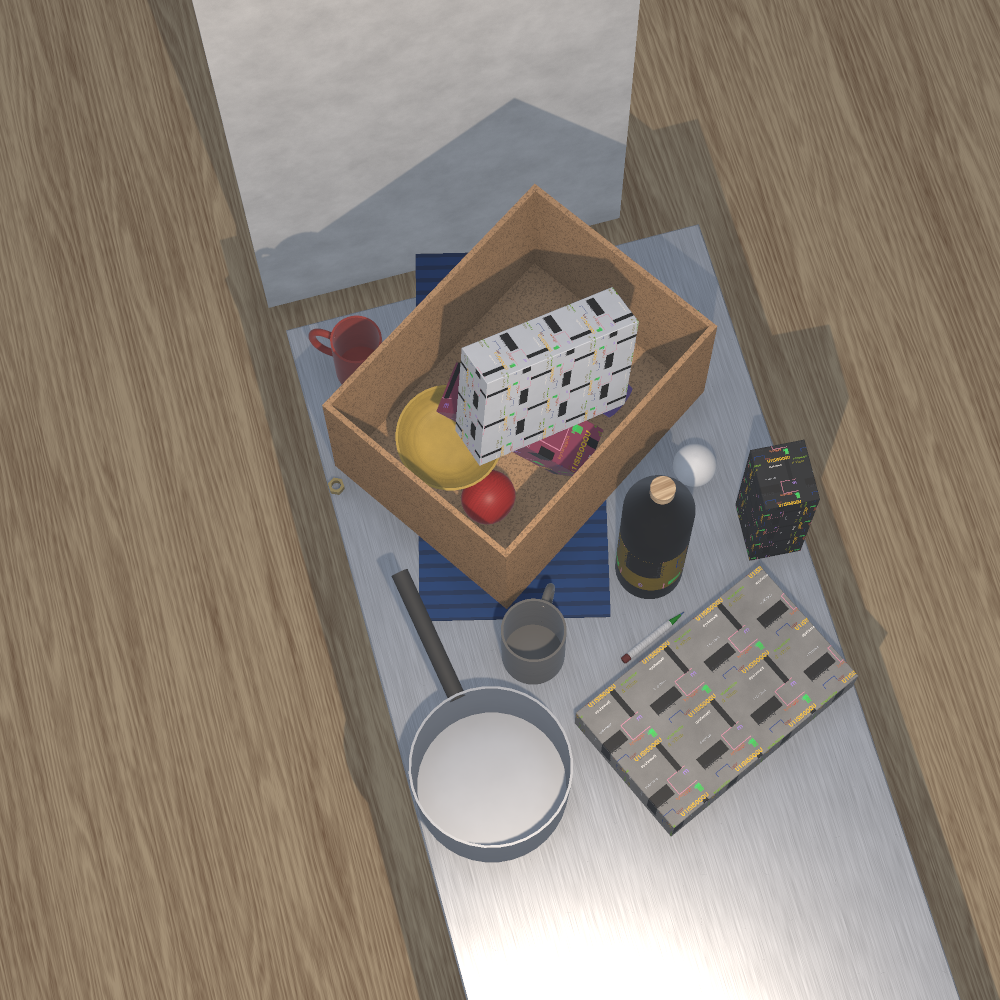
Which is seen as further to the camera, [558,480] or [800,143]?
[800,143]

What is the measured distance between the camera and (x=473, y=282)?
302.7 cm

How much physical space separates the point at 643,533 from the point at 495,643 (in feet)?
1.013

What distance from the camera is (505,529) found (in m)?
3.064

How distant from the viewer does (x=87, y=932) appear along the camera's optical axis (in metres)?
3.534

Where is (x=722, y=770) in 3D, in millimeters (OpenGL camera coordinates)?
(275, -335, -2906)

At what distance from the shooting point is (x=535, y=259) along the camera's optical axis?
10.413 feet

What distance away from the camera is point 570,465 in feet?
9.832

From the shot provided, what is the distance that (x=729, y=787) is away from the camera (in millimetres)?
2947

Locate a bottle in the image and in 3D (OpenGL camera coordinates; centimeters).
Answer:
(654, 536), at (18.5, -4.4, -281.0)

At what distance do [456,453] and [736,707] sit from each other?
486 millimetres

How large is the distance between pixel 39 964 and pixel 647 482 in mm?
1327

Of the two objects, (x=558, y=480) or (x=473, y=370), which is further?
(x=558, y=480)

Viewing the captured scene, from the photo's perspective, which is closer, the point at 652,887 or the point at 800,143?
the point at 652,887

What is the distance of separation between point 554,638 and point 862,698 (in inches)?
31.74

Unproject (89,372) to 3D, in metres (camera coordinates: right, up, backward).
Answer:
(-0.669, 0.208, -3.828)

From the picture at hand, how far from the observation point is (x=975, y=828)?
3.576 m

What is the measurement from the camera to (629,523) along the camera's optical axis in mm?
2821
